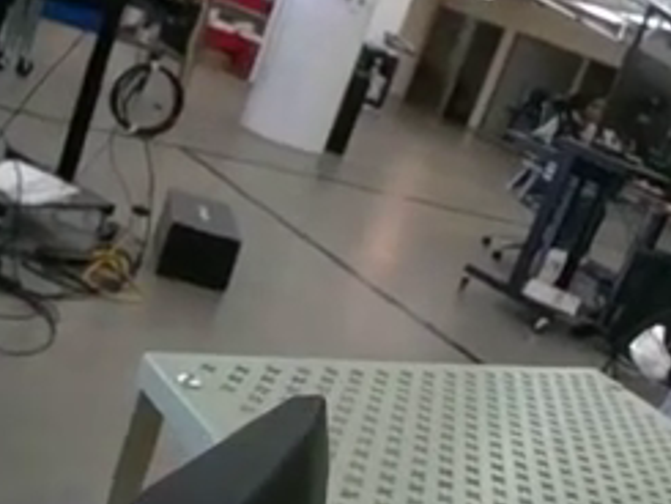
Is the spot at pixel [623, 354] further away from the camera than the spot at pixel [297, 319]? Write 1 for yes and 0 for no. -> 1
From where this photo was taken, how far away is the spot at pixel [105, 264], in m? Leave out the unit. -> 3.13
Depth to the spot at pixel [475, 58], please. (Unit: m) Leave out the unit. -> 5.52
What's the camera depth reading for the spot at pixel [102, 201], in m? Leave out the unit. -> 3.38
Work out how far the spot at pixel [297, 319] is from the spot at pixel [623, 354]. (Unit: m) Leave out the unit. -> 1.47
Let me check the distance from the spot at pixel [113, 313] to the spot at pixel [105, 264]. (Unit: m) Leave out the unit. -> 0.37
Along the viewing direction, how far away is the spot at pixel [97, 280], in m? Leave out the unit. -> 3.02
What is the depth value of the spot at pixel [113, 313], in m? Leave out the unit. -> 2.80
